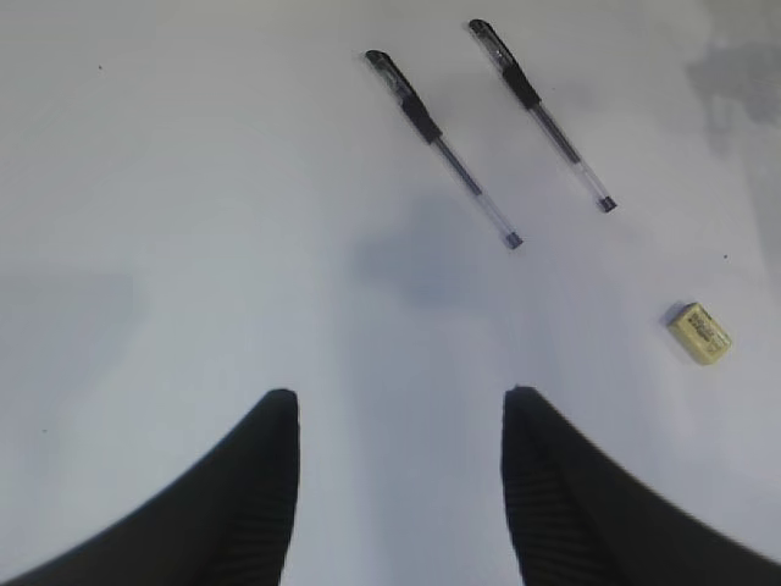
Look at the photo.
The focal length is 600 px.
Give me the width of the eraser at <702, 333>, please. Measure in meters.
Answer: roughly 0.023 m
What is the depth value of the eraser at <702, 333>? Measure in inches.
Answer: It's roughly 14.4 in from the lens.
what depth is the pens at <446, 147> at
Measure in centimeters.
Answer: That's 37.1 cm.
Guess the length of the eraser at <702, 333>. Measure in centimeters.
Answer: Around 3.5 cm long.
